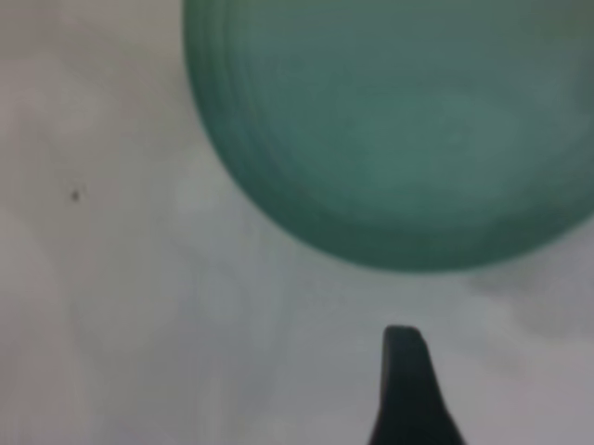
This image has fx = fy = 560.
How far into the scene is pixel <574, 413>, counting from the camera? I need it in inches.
Looking through the camera, pixel <574, 413> is about 9 inches away.
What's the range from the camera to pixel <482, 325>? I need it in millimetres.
The distance between the lens and pixel <482, 325> is 243 millimetres.
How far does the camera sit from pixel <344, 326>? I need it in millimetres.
From where the picture was taken, pixel <344, 326> is about 270 millimetres away.
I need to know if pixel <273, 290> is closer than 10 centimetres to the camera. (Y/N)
N
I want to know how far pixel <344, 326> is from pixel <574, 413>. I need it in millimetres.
As the crow flies, pixel <344, 326> to pixel <574, 413> is 101 millimetres.
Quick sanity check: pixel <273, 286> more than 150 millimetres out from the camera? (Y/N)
Y
